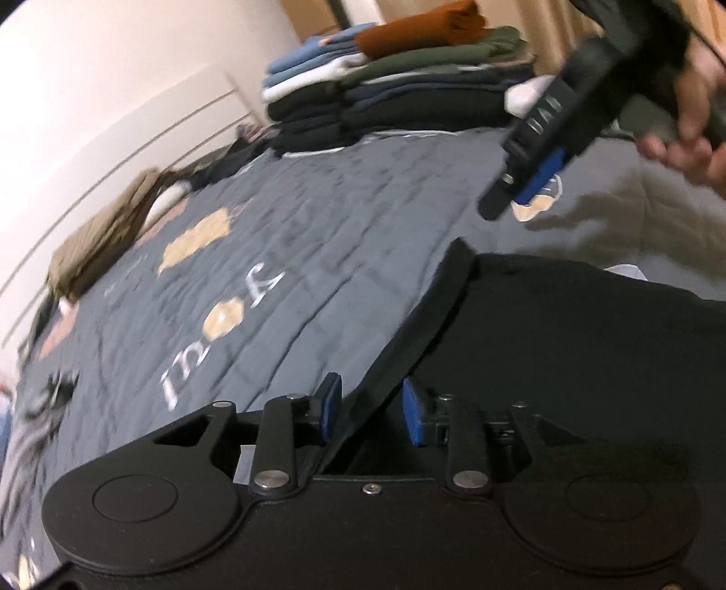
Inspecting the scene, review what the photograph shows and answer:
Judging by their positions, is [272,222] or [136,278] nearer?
[272,222]

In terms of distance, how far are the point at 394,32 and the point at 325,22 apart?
1380 mm

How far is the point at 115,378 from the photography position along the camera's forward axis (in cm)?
37.5

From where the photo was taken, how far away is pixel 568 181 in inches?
11.81

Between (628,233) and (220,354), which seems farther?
(220,354)

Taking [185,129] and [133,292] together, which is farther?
[185,129]

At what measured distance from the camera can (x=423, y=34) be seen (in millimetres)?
429

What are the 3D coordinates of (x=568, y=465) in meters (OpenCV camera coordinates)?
(0.042, 0.036, 0.058)

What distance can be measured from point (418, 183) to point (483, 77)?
0.225 meters

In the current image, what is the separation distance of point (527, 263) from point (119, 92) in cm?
176.4

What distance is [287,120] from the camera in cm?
80.3

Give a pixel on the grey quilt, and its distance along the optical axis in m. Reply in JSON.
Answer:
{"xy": [295, 253], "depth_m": 0.406}

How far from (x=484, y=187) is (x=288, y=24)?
1.998 meters

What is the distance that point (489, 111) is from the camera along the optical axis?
1.494ft

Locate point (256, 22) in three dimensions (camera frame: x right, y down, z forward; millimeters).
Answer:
(-661, -1572, 1359)

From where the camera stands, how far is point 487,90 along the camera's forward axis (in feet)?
1.437

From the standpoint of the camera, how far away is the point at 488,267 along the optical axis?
222mm

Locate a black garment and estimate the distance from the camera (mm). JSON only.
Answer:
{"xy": [566, 363], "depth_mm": 156}

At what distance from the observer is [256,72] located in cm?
147.5
